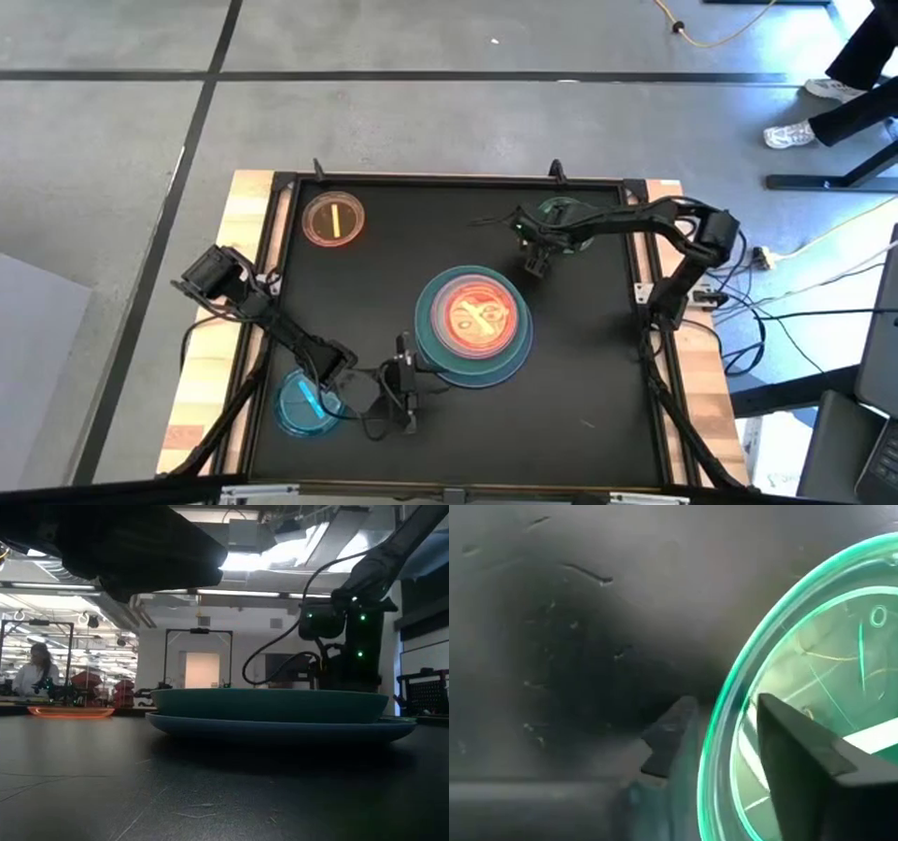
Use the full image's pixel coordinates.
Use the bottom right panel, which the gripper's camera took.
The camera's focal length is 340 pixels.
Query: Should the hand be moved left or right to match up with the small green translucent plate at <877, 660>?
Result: Confirmed: right.
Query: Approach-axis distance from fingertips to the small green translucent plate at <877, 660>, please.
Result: About 2.1 cm, forward only.
